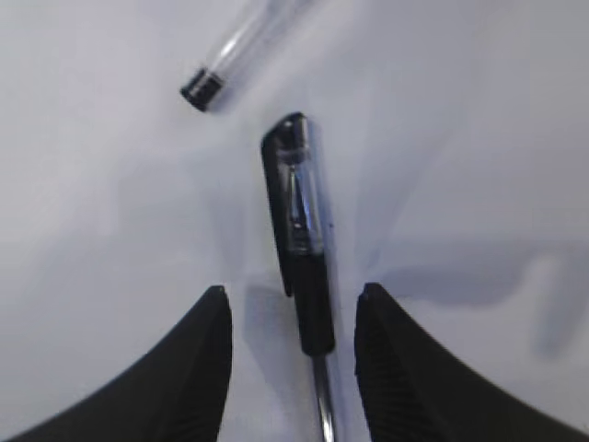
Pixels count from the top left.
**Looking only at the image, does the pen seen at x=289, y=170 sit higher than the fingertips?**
Yep.

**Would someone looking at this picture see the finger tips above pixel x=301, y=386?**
Yep.

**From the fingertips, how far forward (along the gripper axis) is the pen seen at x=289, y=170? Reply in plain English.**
In the gripper's forward direction, the gap from the tips to the pen seen at x=289, y=170 measures 1.3cm.

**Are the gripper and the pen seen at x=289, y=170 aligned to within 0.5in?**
Nope

